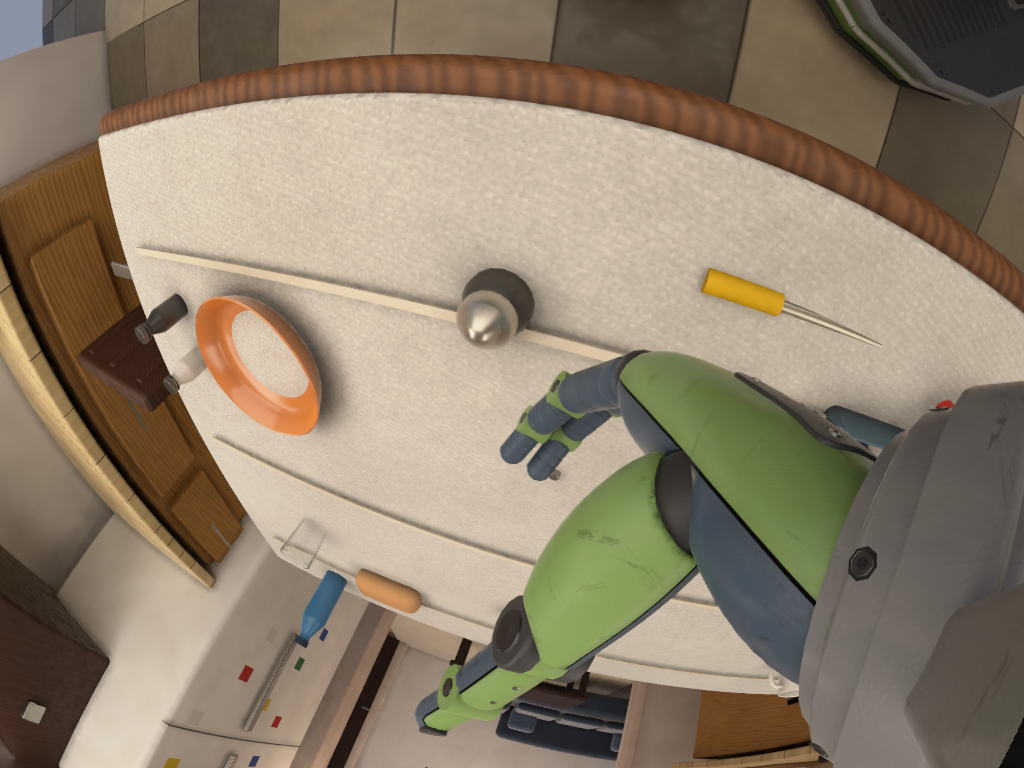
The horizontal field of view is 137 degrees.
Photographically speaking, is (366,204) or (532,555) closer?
(366,204)

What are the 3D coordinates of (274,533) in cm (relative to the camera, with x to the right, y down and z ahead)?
(-58.3, 36.7, 89.8)

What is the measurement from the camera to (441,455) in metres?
0.472

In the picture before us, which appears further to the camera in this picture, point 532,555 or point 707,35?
point 707,35

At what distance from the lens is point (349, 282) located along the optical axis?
1.163ft

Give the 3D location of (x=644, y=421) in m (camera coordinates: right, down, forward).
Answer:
(0.031, 0.009, 0.097)

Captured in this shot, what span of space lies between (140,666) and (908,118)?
3202mm

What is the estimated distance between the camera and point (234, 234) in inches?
13.95

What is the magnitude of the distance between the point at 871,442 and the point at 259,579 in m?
2.166

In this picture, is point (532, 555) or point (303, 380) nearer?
point (303, 380)

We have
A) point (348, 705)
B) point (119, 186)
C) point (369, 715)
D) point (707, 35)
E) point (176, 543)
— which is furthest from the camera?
point (369, 715)

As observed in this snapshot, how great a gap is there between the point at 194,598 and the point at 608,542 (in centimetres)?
215.1

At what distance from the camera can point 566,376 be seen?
0.590 ft

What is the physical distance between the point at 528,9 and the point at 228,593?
232.0cm

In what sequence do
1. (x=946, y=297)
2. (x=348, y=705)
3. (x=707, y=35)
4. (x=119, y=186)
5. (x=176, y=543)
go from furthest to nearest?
(x=348, y=705) > (x=176, y=543) > (x=707, y=35) > (x=119, y=186) > (x=946, y=297)

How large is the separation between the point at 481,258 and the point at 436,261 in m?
0.038

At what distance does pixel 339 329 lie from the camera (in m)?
0.394

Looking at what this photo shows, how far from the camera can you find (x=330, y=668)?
2558 mm

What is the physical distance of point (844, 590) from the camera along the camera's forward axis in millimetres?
35

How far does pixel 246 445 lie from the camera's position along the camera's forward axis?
632mm

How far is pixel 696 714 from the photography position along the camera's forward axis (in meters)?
2.722

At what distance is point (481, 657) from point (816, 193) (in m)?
0.300

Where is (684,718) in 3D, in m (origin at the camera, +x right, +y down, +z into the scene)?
(1.492, 2.892, 2.702)
